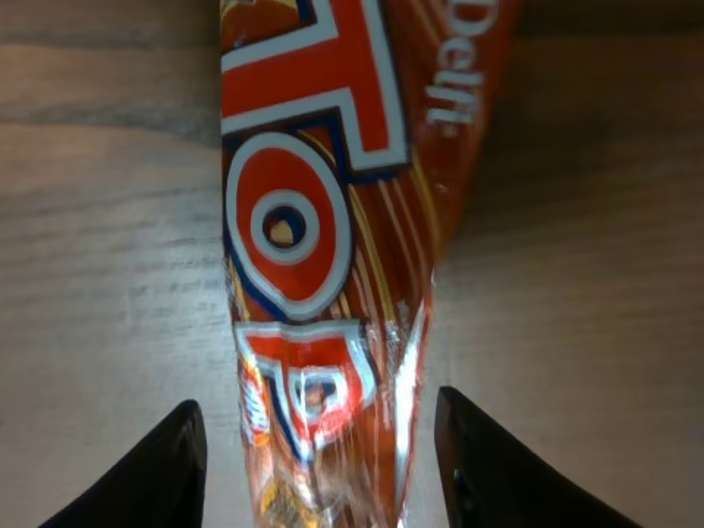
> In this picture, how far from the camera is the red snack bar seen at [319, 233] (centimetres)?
8
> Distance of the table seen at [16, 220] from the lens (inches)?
4
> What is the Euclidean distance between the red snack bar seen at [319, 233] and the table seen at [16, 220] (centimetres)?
7
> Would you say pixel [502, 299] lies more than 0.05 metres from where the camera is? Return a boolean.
true
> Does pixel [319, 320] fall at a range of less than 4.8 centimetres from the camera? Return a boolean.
false
